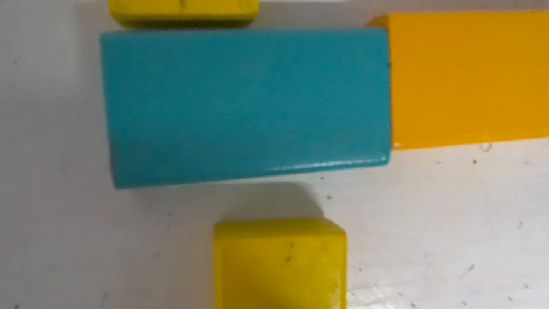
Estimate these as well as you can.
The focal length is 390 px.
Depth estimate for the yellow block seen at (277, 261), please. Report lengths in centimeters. Approximately 8.3 cm.
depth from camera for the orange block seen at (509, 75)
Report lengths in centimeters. Approximately 9.2 cm.
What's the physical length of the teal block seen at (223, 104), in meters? Approximately 0.059 m.
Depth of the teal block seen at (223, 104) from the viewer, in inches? Approximately 3.1 in.
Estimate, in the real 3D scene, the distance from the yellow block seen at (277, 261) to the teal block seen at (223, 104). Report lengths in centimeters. Approximately 3.3 cm.
